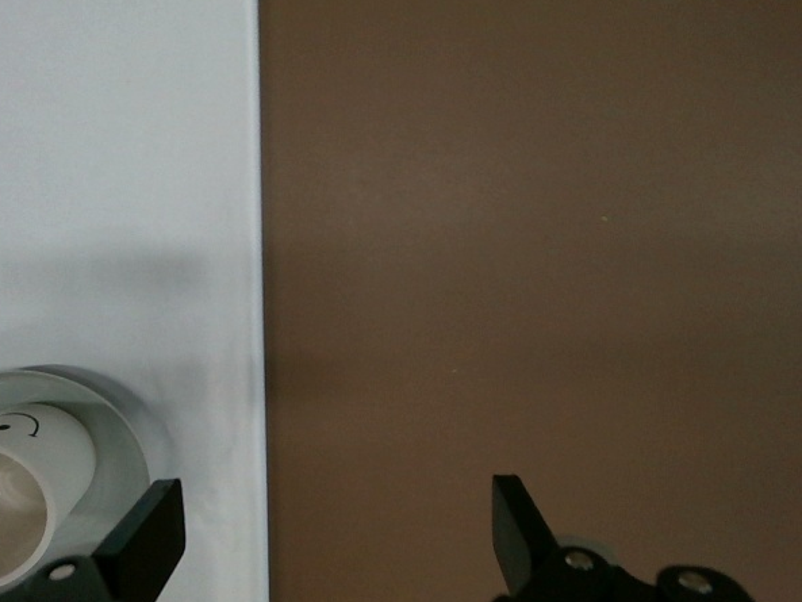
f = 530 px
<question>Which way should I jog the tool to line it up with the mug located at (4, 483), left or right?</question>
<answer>Left</answer>
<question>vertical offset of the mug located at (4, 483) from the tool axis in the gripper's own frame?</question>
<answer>11.0 cm down</answer>
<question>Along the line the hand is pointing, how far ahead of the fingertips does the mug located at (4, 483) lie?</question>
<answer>22.3 cm</answer>
